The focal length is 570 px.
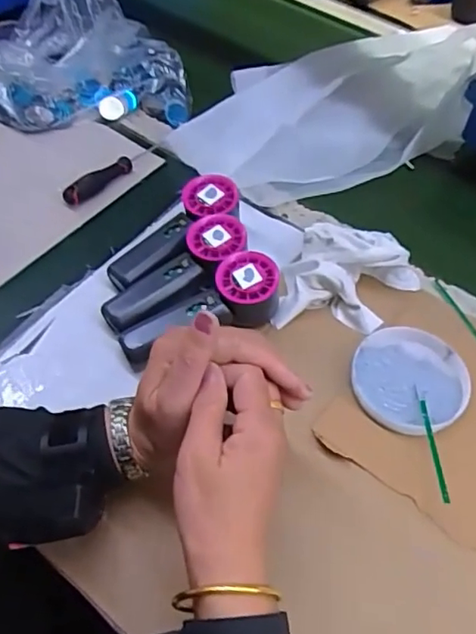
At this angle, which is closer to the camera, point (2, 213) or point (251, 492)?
point (251, 492)

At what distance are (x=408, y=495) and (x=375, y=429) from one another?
58 mm

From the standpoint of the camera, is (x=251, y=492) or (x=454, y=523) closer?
(x=251, y=492)

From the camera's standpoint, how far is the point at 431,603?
0.415 metres

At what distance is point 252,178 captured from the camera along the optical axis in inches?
26.45

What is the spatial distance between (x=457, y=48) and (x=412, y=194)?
10.88 inches

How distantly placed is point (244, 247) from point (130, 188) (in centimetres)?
19.9

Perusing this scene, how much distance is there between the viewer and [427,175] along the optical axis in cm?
72.4

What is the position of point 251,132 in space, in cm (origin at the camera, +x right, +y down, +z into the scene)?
(1.6, -21.9, 68.7)

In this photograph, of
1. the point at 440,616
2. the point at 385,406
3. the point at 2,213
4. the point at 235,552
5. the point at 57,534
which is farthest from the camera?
the point at 2,213

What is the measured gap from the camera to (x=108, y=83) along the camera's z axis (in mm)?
741

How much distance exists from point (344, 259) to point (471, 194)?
23.9 centimetres

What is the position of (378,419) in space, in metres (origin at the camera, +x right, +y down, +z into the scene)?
(0.120, 0.088, 0.493)

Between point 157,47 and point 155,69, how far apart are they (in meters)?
0.038

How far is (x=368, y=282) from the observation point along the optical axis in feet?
1.936

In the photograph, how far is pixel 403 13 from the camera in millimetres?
973

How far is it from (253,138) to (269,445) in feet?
1.503

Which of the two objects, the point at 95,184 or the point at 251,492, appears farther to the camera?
the point at 95,184

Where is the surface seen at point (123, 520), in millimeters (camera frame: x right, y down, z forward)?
(-87, 155, 431)

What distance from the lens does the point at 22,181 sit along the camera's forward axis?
64.7cm

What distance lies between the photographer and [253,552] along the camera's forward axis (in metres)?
0.311

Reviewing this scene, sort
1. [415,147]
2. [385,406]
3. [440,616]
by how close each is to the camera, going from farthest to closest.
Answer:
[415,147], [385,406], [440,616]

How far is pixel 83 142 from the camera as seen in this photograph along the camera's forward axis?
702mm
